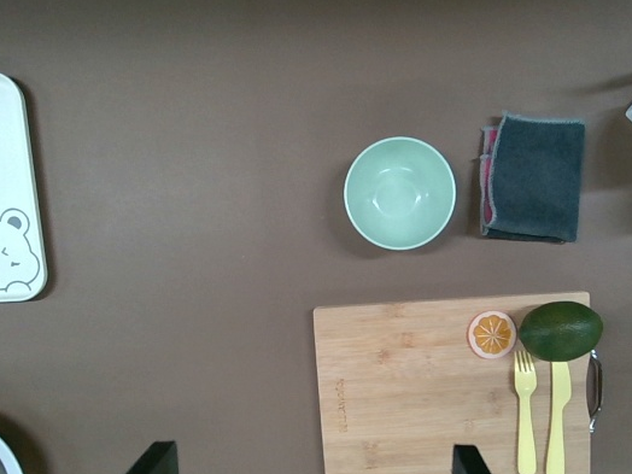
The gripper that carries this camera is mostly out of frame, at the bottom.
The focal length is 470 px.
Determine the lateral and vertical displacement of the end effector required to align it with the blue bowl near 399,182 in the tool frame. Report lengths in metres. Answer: right by 0.072 meters, then up by 0.135 meters
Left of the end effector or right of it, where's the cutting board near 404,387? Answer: right
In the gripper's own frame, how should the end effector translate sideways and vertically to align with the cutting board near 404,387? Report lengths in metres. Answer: right by 0.080 meters, then down by 0.109 meters
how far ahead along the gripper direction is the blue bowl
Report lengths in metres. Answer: 0.392 meters
